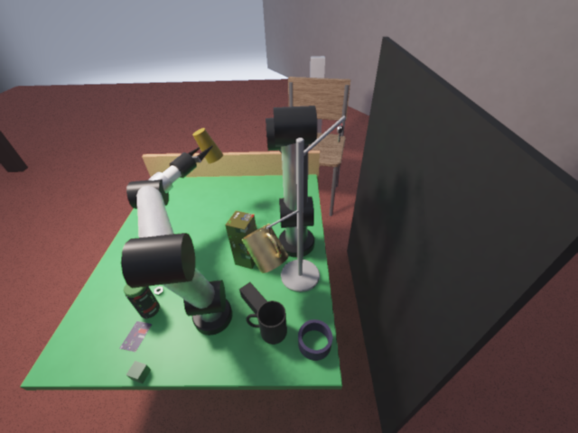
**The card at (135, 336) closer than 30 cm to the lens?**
nope

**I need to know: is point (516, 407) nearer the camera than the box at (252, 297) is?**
nope

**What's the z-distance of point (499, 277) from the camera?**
About 47 cm.

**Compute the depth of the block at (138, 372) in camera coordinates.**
73 cm from the camera.

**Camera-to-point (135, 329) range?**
Close to 85 cm.

